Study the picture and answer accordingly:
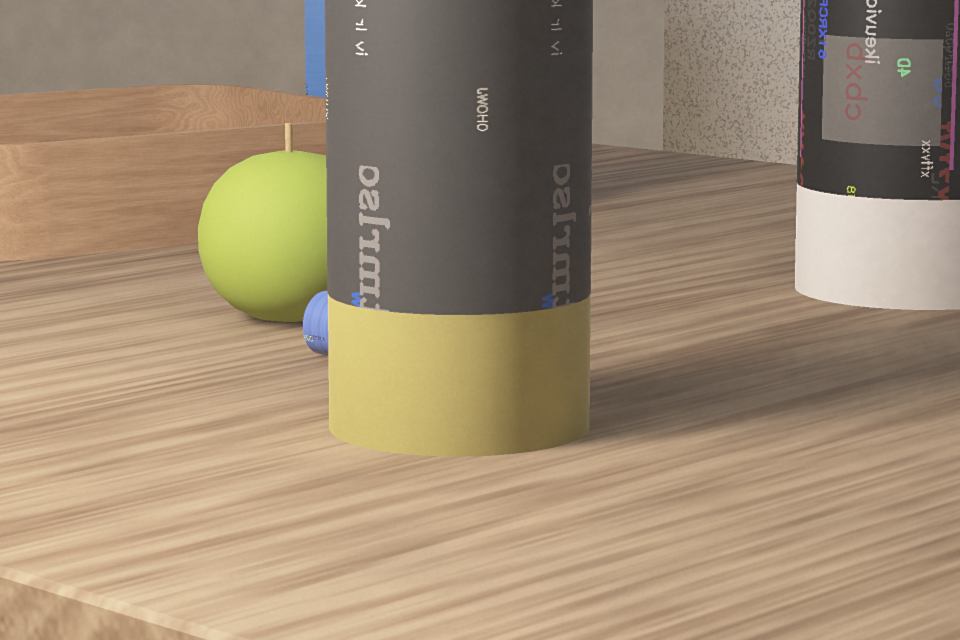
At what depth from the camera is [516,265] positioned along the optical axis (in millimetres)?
752

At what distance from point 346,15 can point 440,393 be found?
0.353 feet

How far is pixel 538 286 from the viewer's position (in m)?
0.756

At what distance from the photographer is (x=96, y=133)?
131.6 centimetres

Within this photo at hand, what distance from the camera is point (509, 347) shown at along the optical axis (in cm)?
75.5

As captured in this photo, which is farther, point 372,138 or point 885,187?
point 885,187

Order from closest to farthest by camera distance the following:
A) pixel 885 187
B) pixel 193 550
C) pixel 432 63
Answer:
pixel 193 550
pixel 432 63
pixel 885 187

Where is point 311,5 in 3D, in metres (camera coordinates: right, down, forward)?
(-0.080, -0.150, 1.300)

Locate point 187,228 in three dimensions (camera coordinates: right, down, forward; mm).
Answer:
(-122, -38, 1138)

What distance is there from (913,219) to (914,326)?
4.7cm

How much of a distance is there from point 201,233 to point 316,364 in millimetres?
88

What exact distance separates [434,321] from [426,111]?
0.058 m

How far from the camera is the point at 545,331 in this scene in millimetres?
761

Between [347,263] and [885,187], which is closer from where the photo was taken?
[347,263]

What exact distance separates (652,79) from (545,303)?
3087 millimetres

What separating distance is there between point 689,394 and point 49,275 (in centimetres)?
32.2

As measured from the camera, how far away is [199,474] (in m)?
0.737

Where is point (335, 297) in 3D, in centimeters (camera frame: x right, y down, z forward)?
(-4.1, -0.6, 77.3)

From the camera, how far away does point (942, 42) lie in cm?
96.8

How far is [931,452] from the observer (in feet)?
2.504

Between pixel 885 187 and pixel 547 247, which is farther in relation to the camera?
pixel 885 187

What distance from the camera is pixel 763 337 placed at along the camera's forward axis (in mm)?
933

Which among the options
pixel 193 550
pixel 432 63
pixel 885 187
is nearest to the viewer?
pixel 193 550
